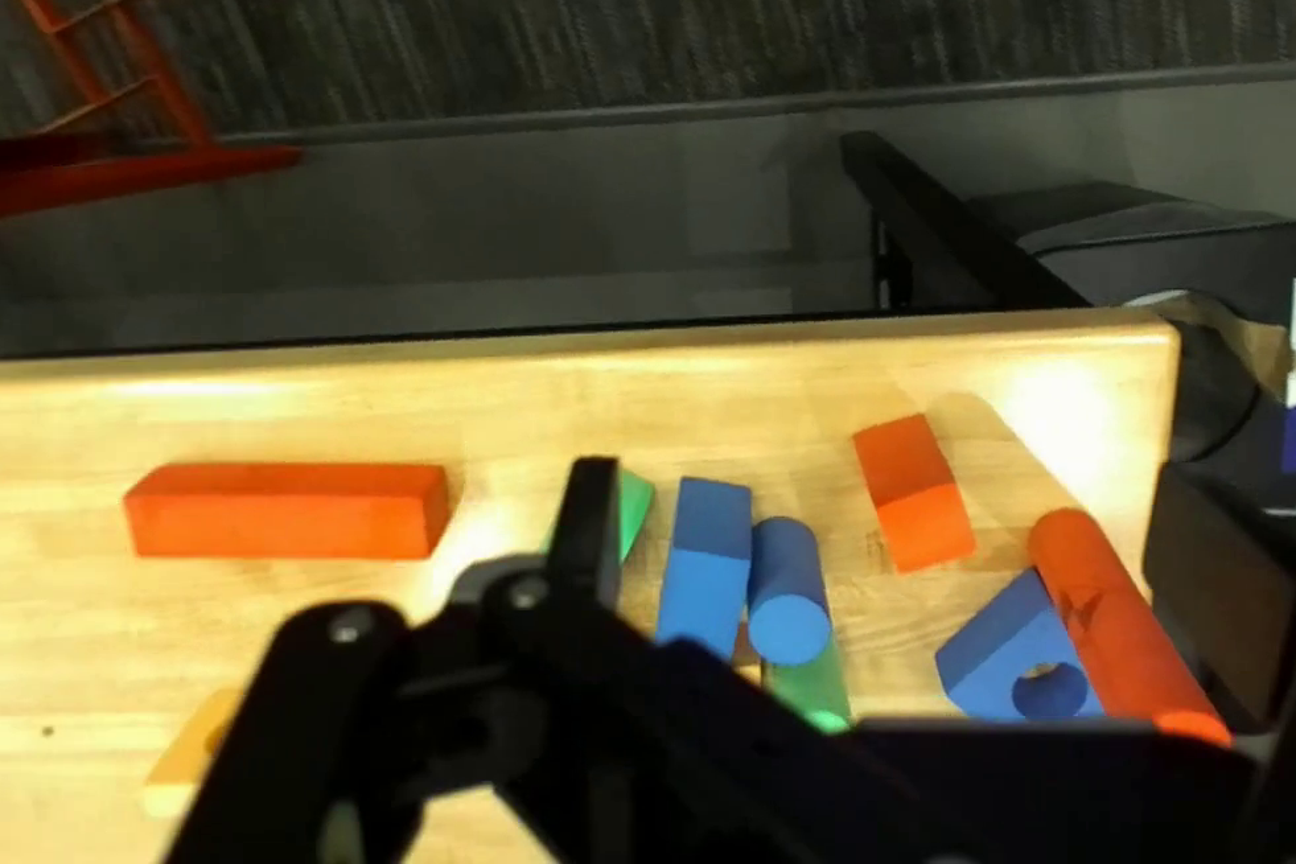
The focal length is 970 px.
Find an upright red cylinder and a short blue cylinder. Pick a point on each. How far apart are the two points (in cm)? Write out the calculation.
Upright red cylinder: at (1126, 634), depth ~ 40.2 cm
Short blue cylinder: at (785, 587), depth ~ 44.1 cm
Offset across the image ~ 13.9 cm
Depth offset = 44.1 - 40.2 = 3.9 cm
Distance = sqrt(offset across the image**2 + depth offset**2) = sqrt(13.9**2 + 3.9**2) = 14.4 cm
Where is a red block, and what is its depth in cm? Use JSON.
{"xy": [917, 494], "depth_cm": 41.5}
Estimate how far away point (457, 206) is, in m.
1.424
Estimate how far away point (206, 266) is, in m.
1.468
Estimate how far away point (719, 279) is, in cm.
144.4
